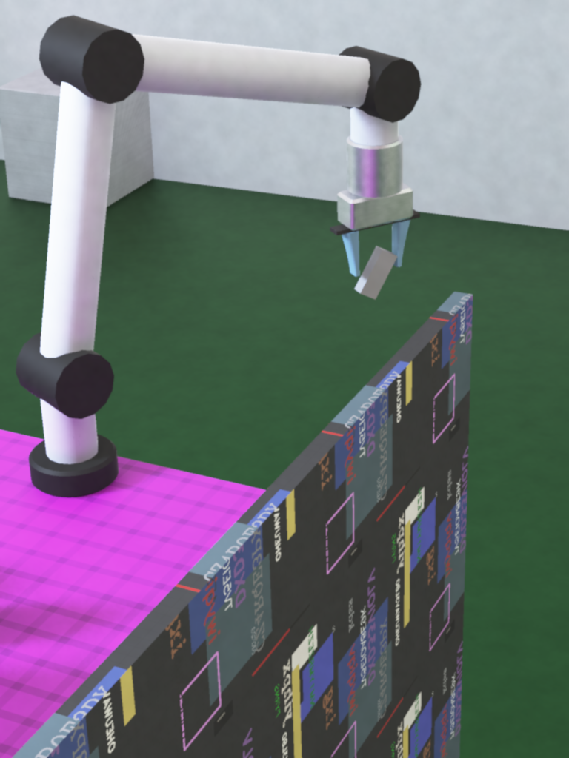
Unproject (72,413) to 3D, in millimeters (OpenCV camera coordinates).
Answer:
(-240, 39, 1786)

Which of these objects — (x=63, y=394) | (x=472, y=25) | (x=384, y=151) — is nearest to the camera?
(x=63, y=394)

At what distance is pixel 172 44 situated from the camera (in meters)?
1.738

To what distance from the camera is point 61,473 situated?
71.53 inches

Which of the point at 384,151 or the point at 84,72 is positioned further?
the point at 384,151

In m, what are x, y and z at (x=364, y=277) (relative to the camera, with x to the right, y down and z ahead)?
(0.105, -0.135, 2.084)

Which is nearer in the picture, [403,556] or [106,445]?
[403,556]

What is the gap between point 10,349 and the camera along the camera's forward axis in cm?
370.0

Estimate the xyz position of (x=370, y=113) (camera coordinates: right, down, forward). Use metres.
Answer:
(0.106, -0.329, 1.951)

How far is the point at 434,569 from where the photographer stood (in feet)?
5.473

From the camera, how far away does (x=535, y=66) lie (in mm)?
4120

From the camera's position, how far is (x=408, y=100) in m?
1.957

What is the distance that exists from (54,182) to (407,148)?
2739 mm

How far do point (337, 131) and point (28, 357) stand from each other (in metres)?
2.749

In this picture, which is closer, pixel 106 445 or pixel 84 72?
pixel 84 72

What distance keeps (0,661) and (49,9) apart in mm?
3400

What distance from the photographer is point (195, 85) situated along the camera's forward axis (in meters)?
1.762

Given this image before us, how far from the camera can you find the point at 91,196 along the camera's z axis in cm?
171.8

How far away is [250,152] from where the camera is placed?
4.575 metres

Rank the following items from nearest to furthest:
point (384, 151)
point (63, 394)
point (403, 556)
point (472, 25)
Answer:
point (403, 556) < point (63, 394) < point (384, 151) < point (472, 25)

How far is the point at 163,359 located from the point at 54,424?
1.821 meters

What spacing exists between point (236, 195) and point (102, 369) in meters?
2.855

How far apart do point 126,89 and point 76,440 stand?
1.347 ft
